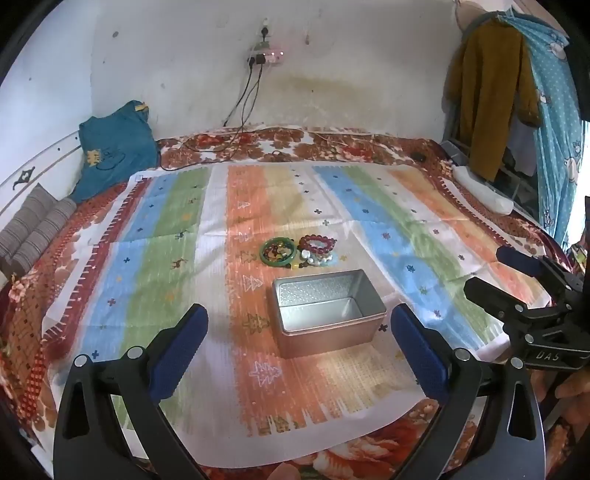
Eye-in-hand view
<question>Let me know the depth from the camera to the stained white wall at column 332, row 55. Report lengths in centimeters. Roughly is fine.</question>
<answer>82 centimeters</answer>
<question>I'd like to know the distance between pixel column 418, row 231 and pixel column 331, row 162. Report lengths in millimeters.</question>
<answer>490 millimeters</answer>
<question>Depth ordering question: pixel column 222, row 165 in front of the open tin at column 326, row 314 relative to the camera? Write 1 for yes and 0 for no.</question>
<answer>0</answer>
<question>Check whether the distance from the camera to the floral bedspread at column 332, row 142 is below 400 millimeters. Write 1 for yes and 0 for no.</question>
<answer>0</answer>
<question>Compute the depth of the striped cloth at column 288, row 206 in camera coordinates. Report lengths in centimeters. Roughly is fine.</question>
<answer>58 centimeters</answer>
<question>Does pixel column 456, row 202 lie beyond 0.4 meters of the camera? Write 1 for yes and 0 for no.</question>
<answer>1</answer>
